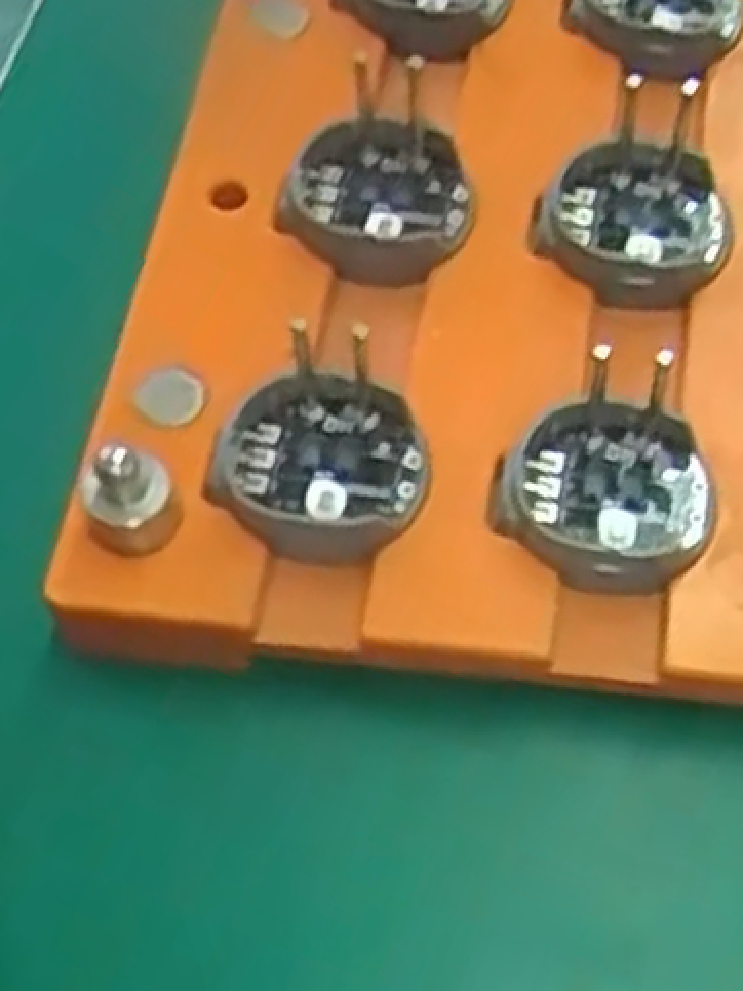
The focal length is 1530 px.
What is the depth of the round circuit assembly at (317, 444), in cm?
21.1
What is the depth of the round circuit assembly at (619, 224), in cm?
23.4
